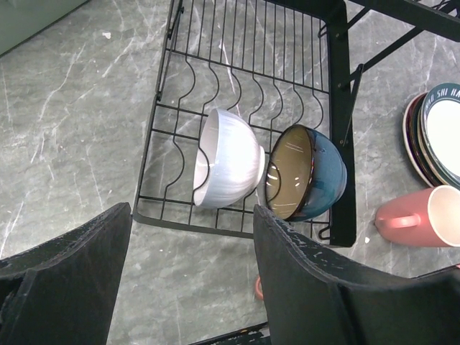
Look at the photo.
How much further along its pointing direction must the tool tip go to reach the level of the round white ceramic bowl seen at column 233, row 162 in inches? Format: JSON
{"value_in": 5.2}

Determine if the end effector, advanced 9.6 inches along its pointing direction, would still be short of the pink mug seen at column 428, row 218. Format: JSON
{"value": false}

Is the target, the pink mug seen at column 428, row 218, left or right of where the fingers are? Format: JSON
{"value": "right"}

